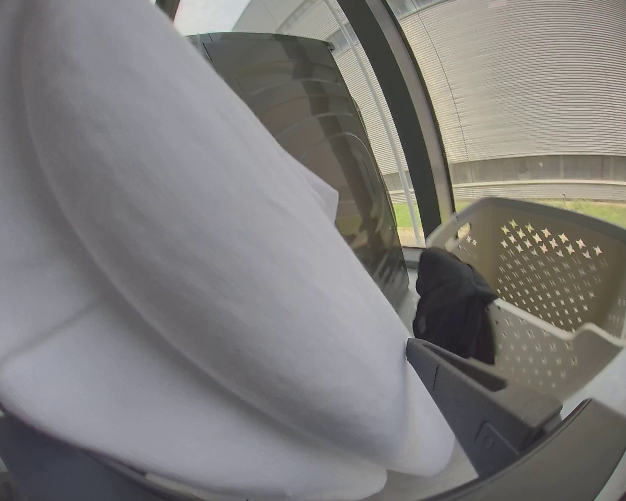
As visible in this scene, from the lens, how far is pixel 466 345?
26.7 cm

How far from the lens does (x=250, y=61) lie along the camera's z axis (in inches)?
10.16

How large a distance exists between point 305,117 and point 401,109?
261mm

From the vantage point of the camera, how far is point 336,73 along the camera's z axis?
0.40 metres

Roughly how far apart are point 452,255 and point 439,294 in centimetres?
7.6

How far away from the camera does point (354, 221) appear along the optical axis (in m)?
0.48

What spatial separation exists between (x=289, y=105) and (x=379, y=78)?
0.27m

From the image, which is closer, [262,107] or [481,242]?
[262,107]

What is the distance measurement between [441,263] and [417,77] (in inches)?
19.62

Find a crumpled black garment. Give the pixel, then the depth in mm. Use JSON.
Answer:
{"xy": [453, 309], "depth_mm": 278}

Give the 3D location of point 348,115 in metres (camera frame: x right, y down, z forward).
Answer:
(0.088, -0.336, 0.442)

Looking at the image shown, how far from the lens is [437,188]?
1.621 ft

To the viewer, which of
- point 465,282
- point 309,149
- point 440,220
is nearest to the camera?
point 465,282

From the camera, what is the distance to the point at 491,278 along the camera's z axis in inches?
17.62

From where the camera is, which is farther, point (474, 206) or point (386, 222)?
point (386, 222)

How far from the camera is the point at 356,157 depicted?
0.47m

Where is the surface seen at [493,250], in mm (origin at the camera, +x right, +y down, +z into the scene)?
(459, 5, 411)

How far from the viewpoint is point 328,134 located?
40.1cm
